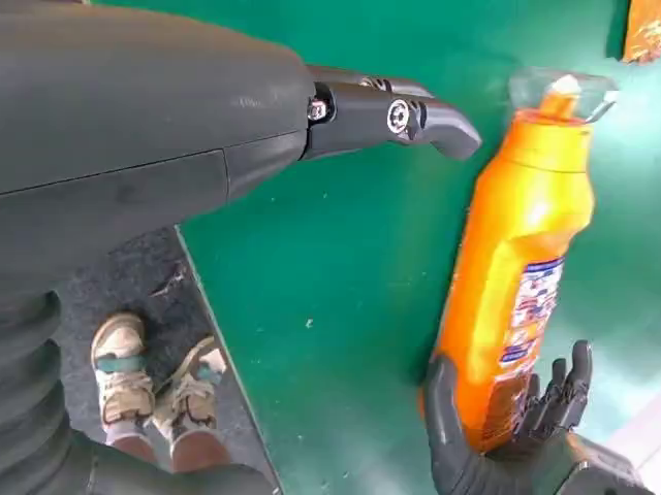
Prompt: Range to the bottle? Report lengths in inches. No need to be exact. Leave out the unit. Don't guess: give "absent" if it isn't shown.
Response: 11

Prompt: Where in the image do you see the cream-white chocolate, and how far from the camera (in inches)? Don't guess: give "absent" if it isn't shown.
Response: absent

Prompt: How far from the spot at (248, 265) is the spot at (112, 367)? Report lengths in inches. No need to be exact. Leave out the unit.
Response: 36

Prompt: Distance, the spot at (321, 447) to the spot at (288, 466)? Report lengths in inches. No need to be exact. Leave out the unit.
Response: 1

